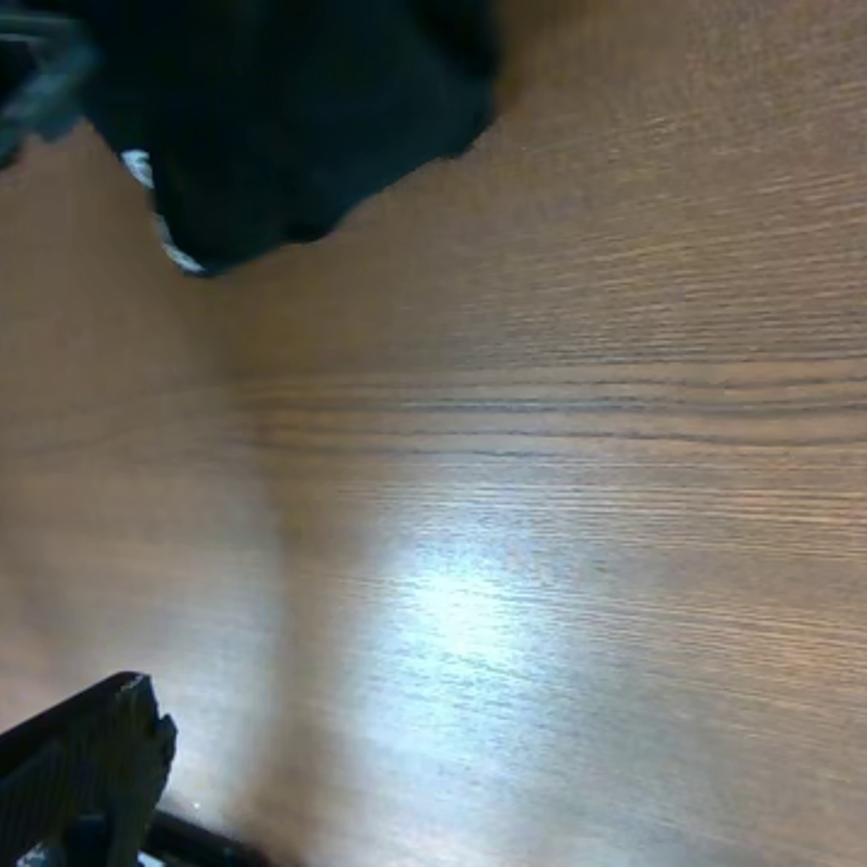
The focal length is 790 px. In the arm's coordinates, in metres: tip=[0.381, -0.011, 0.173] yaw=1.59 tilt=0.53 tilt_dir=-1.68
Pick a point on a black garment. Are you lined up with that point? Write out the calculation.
Black garment: pixel (286, 97)
Going straight down, the gripper lands at: (827, 362)
Offset right in the picture ≈ -0.202 m
Offset up in the picture ≈ 0.079 m
Picture right, in the arm's axes = (cos(yaw), sin(yaw)) = (cos(1.59), sin(1.59)) = (-0.019, 1.000)
Picture up, in the arm's axes = (-sin(yaw), cos(yaw)) = (-1.000, -0.019)
Move = offset right * picture right + offset up * picture up = -0.202 * (-0.019, 1.000) + 0.079 * (-1.000, -0.019) = (-0.075, -0.204) m
New position = tip + move = (0.381, -0.011) + (-0.075, -0.204) = (0.306, -0.215) m
Distance to move = sqrt((-0.075)^2 + (-0.204)^2) = 0.217 m
Lined up (within 0.02 m)? 0.217 >= 0.02, so no
